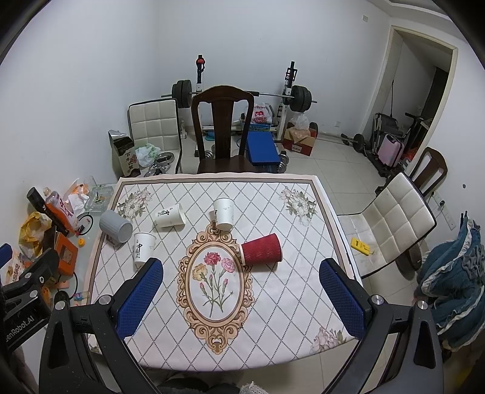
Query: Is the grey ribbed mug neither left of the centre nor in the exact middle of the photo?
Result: no
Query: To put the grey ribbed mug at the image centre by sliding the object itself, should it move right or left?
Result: right
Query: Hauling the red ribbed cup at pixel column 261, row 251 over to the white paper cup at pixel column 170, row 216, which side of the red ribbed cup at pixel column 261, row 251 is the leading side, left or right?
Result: left
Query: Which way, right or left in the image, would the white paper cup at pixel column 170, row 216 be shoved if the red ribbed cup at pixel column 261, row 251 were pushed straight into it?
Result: left
